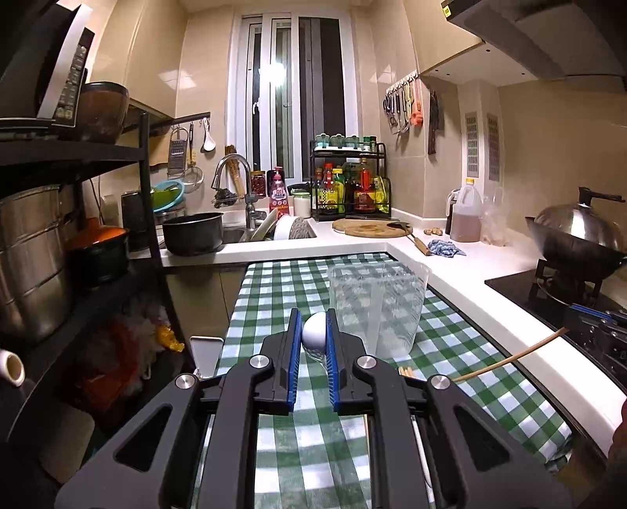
- The surface at 376,345 is how far from the camera? Use meters.
- 0.349 m
- What's the depth to the surface at 385,126? Use meters.
- 1.144 m
- From this vantage point, how far off is the surface at 334,78? Use meters.
- 1.180 m
- In this picture, how far from the camera is the surface at 151,203? Use meters.
- 0.639 m
- Which is nearer in depth, the surface at 435,197 or the surface at 127,364?
- the surface at 127,364
- Please report the distance between the lens and the surface at 195,65. Use meters.
- 0.950 m
